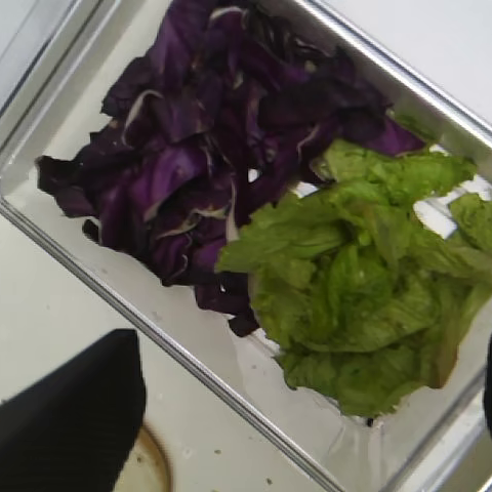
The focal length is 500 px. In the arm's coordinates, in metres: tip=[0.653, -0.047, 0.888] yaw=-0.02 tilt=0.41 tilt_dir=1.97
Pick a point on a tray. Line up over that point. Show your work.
Tray: at (316, 440)
Where the gripper would land: (342, 323)
Gap right in the picture: about -0.017 m
Gap up in the picture: about -0.063 m
Picture right, in the arm's axes = (cos(yaw), sin(yaw)) = (cos(-0.02), sin(-0.02)) = (1.000, -0.020)
Picture up, in the arm's axes = (-sin(yaw), cos(yaw)) = (0.020, 1.000)
Move = gap right * picture right + gap up * picture up = -0.017 * (1.000, -0.020) + (-0.063) * (0.020, 1.000) = (-0.018, -0.063) m
Goal = tip + move = (0.653, -0.047) + (-0.018, -0.063) = (0.635, -0.110) m
Length of the move = sqrt((-0.018)^2 + (-0.063)^2) = 0.066 m
Lined up before the move (within 0.02 m)? 0.066 >= 0.02, so no
